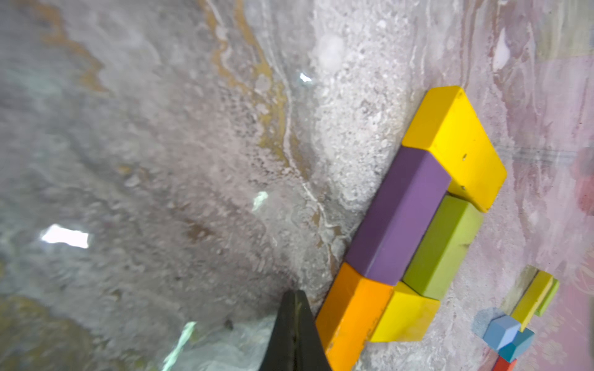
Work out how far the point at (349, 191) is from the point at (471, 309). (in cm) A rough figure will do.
Best guess: 24 centimeters.

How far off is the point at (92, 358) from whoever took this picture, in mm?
Maybe 65 millimeters.

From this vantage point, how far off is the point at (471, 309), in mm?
Close to 223 millimeters.

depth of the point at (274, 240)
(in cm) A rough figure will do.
Close to 8 centimeters.

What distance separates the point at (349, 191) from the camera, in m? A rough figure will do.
It's about 0.10 meters away.

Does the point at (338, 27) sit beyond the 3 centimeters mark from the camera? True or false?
true

